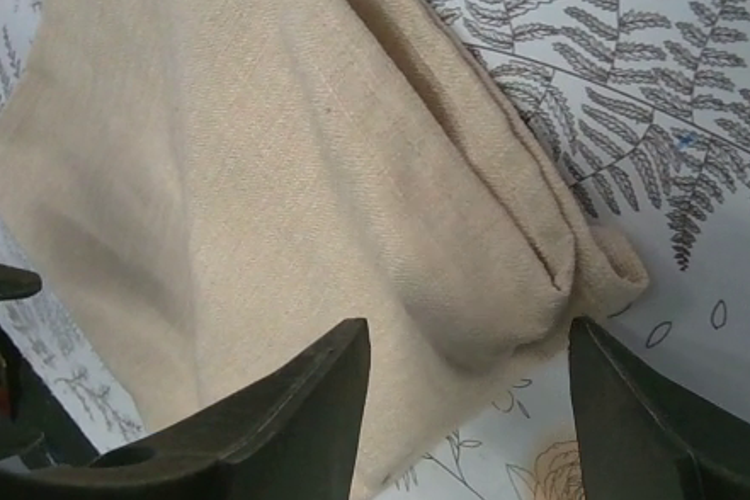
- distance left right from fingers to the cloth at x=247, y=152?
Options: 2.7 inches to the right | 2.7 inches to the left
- 2.7 inches to the left
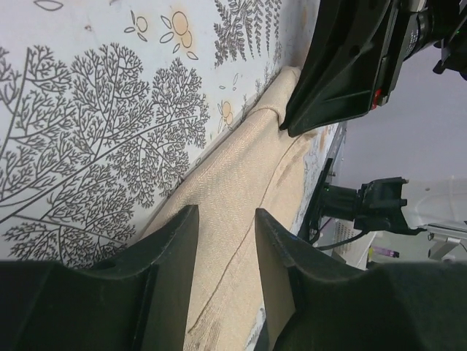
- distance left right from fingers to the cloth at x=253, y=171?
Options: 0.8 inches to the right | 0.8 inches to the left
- 0.8 inches to the right
